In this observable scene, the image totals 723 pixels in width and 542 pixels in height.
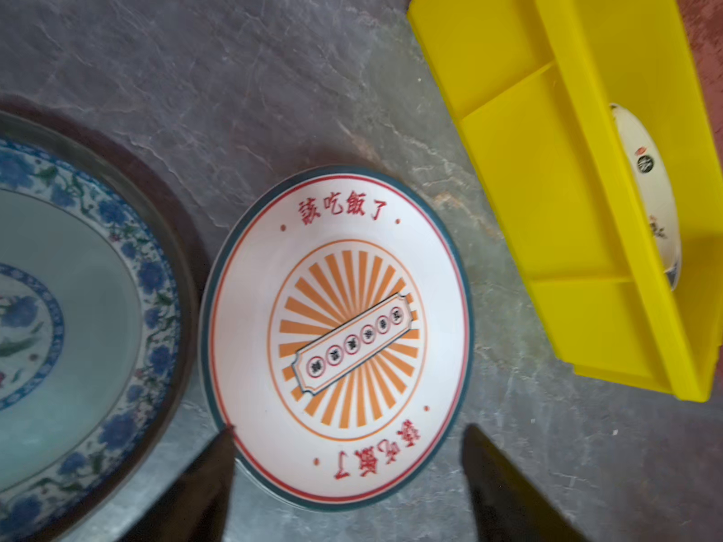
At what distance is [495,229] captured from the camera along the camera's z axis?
28.4 centimetres

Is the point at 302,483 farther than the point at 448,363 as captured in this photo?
No

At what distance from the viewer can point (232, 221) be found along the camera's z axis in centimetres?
16.1

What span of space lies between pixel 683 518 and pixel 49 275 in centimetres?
74.7

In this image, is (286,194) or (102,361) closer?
(102,361)

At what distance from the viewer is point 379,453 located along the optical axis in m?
0.187

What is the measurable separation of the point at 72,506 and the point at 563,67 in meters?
0.308

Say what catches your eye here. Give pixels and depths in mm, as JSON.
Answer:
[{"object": "yellow plastic bin", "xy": [552, 188], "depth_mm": 234}, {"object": "blue-patterned plate", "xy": [12, 305], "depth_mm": 109}]

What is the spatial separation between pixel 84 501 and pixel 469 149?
30.8 cm

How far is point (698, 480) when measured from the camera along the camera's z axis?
0.502 meters

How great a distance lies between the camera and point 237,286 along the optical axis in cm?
14.6

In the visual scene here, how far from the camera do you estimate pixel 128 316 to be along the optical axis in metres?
0.130

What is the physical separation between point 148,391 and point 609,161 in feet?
0.908

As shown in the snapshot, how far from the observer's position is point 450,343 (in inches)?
8.83

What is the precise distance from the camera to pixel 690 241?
35.1 cm

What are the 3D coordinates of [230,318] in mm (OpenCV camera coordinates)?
(-62, 21, 143)

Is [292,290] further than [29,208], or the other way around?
[292,290]

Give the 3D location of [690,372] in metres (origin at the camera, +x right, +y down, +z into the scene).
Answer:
(0.234, 0.067, 0.227)
